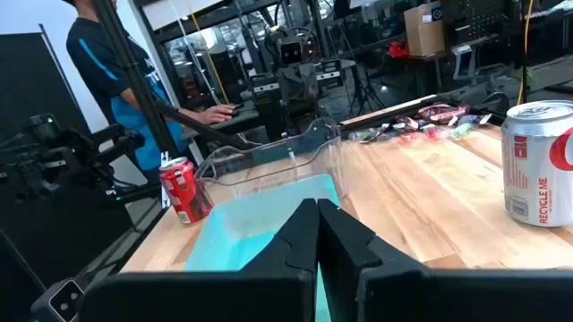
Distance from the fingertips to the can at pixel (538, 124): 10.8 inches.
